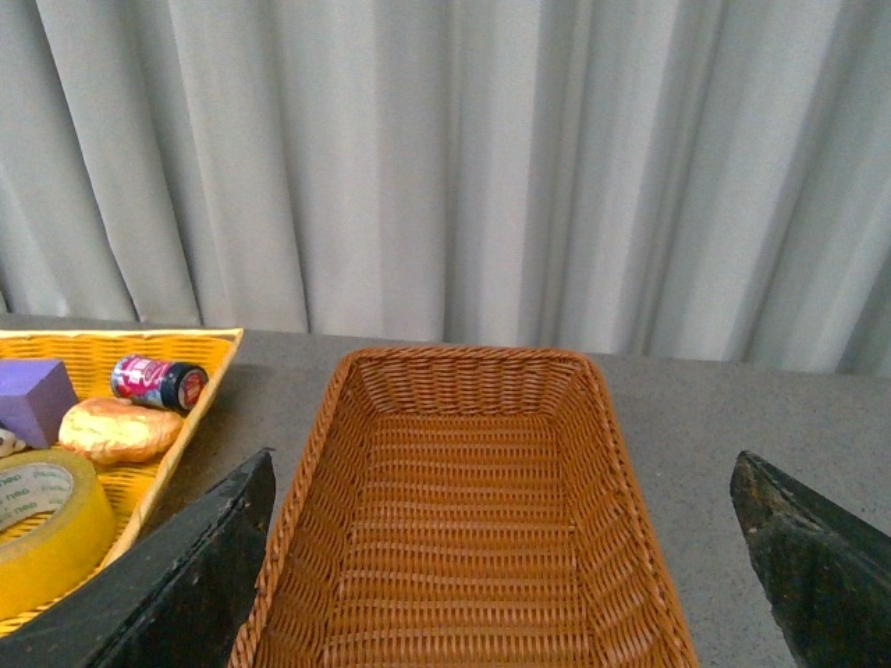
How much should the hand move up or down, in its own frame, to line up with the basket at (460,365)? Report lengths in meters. It's 0.220 metres down in the gripper's frame.
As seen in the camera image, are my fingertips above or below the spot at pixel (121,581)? In the camera image, the fingertips are above the spot at pixel (121,581).
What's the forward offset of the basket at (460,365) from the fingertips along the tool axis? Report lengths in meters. 0.377 metres ahead.
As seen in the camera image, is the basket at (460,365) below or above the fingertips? In the camera image, the basket at (460,365) is above the fingertips.
